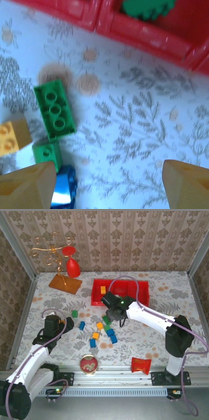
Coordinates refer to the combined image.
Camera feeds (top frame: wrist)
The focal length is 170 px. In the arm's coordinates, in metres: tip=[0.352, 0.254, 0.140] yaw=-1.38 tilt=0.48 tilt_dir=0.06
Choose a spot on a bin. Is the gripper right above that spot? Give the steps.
Bin: at (171, 39)
Where the gripper would land: (101, 136)
Gap right in the image: about 0.075 m
Gap up in the image: about 0.108 m
Image right, in the arm's axes = (cos(yaw), sin(yaw)) = (cos(-1.38), sin(-1.38)) = (0.190, -0.982)
Image up, in the arm's axes = (-sin(yaw), cos(yaw)) = (0.982, 0.190)
Move = gap right * image right + gap up * image up = 0.075 * (0.190, -0.982) + 0.108 * (0.982, 0.190) = (0.120, -0.053) m
New position = tip + move = (0.352, 0.254) + (0.120, -0.053) = (0.472, 0.201) m
Distance to move = sqrt(0.120^2 + (-0.053)^2) = 0.131 m
Lined up (within 0.02 m)? 0.131 >= 0.02, so no
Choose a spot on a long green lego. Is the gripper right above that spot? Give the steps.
Long green lego: at (55, 110)
Where the gripper would land: (101, 136)
Gap right in the image: about -0.054 m
Gap up in the image: about 0.034 m
Image right, in the arm's axes = (cos(yaw), sin(yaw)) = (cos(-1.38), sin(-1.38)) = (0.190, -0.982)
Image up, in the arm's axes = (-sin(yaw), cos(yaw)) = (0.982, 0.190)
Move = gap right * image right + gap up * image up = -0.054 * (0.190, -0.982) + 0.034 * (0.982, 0.190) = (0.023, 0.059) m
New position = tip + move = (0.352, 0.254) + (0.023, 0.059) = (0.375, 0.313) m
Distance to move = sqrt(0.023^2 + 0.059^2) = 0.063 m
Lined up (within 0.02 m)? 0.063 >= 0.02, so no
